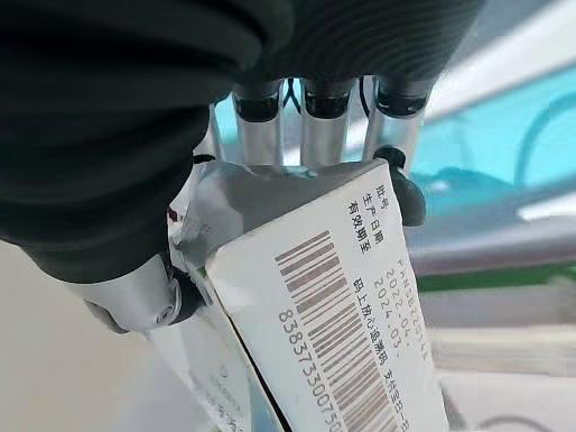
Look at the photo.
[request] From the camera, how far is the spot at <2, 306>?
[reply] ~0.467 m
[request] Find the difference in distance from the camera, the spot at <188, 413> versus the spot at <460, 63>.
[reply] ~0.188 m
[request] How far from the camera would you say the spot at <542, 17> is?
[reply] ~0.124 m
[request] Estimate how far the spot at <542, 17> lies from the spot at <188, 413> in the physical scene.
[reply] ~0.383 m
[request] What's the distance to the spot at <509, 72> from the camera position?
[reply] ~0.138 m
